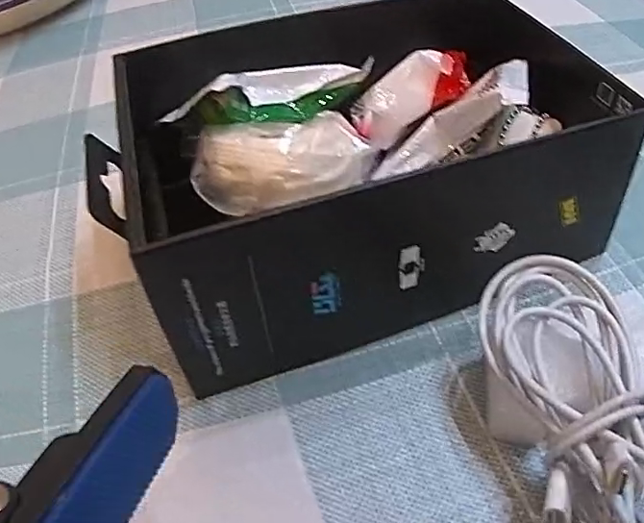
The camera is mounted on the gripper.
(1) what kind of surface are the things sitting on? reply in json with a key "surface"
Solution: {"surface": "table covered with a blue and white checkered cloth"}
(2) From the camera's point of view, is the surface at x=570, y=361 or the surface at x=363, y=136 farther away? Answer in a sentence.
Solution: The surface at x=363, y=136 is more distant.
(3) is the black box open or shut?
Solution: the black box is open at the top.
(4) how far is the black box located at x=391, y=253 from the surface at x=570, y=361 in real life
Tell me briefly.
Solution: About 2.5 inches apart.
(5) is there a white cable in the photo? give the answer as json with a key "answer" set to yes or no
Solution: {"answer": "yes"}
